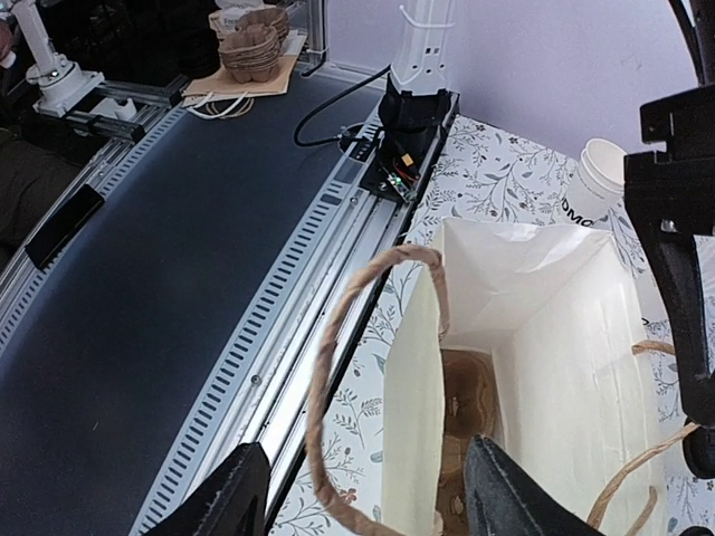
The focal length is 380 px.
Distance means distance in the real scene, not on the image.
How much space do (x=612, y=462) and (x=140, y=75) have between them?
2964 millimetres

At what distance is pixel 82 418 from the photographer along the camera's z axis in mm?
359

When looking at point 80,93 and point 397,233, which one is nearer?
point 397,233

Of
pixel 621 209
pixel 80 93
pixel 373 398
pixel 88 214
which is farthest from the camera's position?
pixel 80 93

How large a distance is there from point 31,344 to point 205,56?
2.023ft

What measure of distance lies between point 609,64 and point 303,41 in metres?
0.63

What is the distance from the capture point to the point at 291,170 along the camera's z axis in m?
0.56

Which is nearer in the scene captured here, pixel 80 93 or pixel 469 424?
pixel 469 424

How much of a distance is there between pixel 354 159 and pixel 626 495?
1.776 ft

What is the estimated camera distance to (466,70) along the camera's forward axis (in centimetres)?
63.3

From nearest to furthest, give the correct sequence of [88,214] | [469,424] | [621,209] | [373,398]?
[469,424], [373,398], [88,214], [621,209]

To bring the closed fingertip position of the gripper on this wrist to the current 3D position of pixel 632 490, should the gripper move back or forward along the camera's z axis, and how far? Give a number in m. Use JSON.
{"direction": "forward", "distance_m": 0.044}

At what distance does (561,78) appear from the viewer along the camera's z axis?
21.87 inches

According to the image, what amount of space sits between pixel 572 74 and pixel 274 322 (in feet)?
2.06

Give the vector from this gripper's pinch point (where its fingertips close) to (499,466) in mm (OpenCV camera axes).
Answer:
(29, -9, -22)

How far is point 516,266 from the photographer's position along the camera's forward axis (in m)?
0.22

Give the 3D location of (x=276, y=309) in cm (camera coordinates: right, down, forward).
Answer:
(-9.9, 5.3, 44.6)

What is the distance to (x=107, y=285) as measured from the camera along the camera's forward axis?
17.82 inches

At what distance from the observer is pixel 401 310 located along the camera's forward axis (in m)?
0.45

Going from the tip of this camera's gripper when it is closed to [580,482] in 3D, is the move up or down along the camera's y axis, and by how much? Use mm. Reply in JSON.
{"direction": "down", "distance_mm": 83}

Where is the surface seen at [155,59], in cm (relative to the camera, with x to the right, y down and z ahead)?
(-148.5, -150.1, 222.7)

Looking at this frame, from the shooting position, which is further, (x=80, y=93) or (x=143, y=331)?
(x=80, y=93)

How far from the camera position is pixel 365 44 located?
66.2 cm

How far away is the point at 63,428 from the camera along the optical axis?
34.9 cm

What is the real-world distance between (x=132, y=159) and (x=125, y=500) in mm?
541

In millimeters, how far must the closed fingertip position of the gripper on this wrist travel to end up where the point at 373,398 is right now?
318

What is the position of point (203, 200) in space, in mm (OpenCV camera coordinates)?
(-231, -96, 528)
